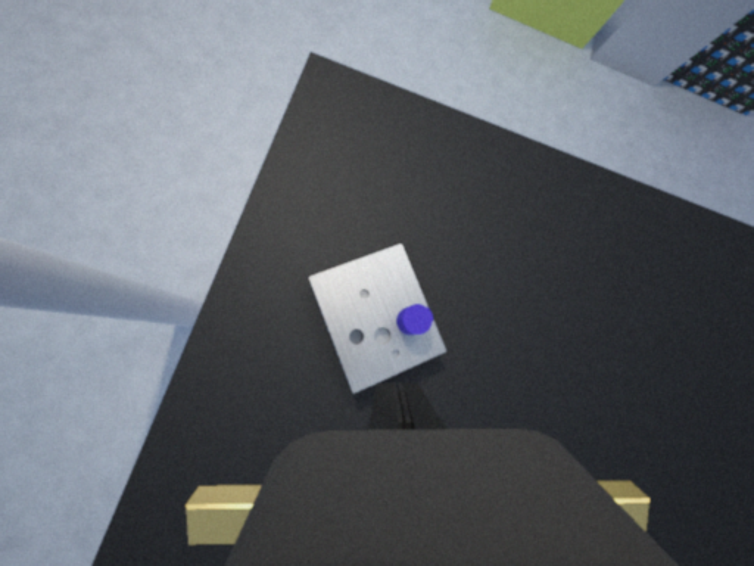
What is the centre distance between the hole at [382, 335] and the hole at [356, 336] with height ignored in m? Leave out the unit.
0.027

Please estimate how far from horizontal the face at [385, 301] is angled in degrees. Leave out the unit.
0

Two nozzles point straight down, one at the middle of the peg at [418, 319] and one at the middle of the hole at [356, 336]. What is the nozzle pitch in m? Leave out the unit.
0.059

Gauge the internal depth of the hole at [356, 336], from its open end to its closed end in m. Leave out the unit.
0.030

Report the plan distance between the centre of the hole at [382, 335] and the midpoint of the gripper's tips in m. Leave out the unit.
0.039

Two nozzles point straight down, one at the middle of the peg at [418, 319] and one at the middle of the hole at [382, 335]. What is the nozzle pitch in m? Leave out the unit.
0.034

